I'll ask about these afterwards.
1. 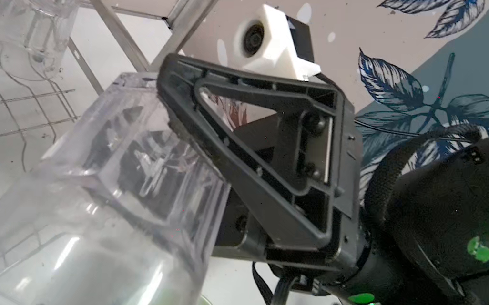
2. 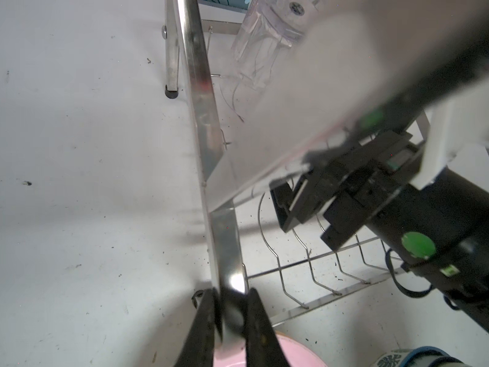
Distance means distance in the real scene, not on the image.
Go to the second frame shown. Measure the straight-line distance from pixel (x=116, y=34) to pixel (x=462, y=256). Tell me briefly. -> About 369 mm.
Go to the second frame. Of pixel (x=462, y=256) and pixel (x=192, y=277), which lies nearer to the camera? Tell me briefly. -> Pixel (x=462, y=256), it seems.
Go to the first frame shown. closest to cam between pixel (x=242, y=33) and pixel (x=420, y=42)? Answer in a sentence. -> Pixel (x=242, y=33) is closer to the camera.
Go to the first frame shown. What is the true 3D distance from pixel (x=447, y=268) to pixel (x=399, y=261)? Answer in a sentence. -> I get 25 mm.
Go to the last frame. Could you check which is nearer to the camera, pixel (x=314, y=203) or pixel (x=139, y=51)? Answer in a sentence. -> That would be pixel (x=314, y=203).
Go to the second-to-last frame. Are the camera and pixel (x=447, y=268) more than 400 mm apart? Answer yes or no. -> No
